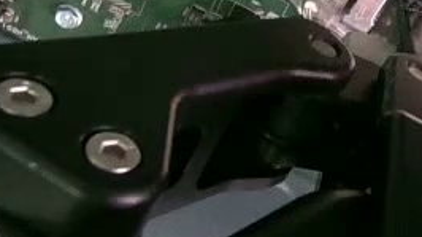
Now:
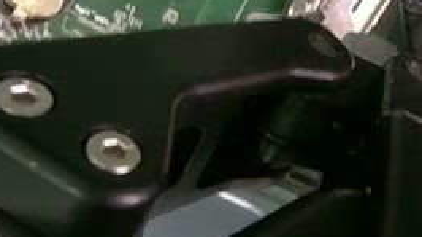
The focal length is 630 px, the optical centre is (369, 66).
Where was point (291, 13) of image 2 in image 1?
out of view
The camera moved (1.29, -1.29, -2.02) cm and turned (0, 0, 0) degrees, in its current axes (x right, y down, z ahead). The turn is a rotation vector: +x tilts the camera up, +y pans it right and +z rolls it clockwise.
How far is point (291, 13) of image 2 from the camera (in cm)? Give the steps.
Match in image 1: out of view, so can't triangulate
Depth ≈ 19.4 cm
